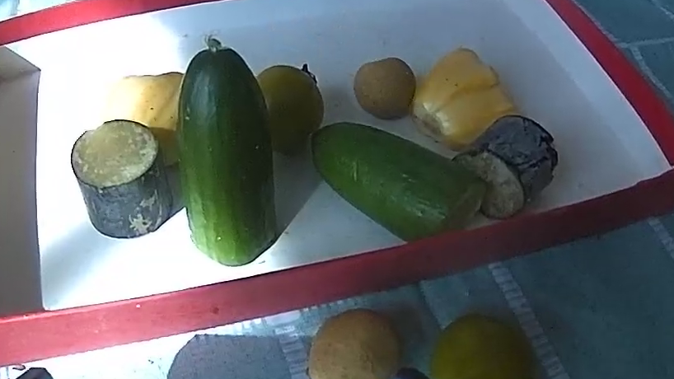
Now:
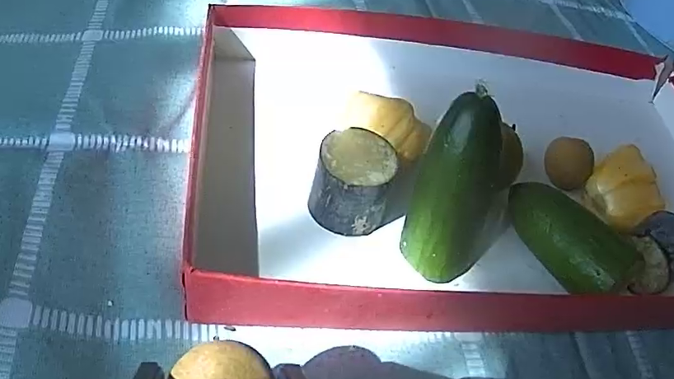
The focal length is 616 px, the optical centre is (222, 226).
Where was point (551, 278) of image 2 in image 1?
[378, 227]
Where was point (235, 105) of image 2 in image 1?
[17, 125]
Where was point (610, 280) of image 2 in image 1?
[437, 216]
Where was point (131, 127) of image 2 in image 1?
out of view
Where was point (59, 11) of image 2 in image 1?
out of view
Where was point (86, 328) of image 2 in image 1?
out of view
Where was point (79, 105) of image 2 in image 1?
out of view
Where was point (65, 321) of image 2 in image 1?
out of view
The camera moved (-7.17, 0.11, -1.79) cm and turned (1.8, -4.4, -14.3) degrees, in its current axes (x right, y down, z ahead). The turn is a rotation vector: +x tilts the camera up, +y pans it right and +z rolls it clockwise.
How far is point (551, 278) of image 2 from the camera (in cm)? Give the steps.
Same point in image 1: (378, 227)
Lens distortion: too large to triangulate
Depth by eye ≈ 24.9 cm
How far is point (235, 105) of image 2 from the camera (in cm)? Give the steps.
Same point in image 1: (17, 125)
Lens distortion: too large to triangulate
Depth by eye ≈ 31.6 cm
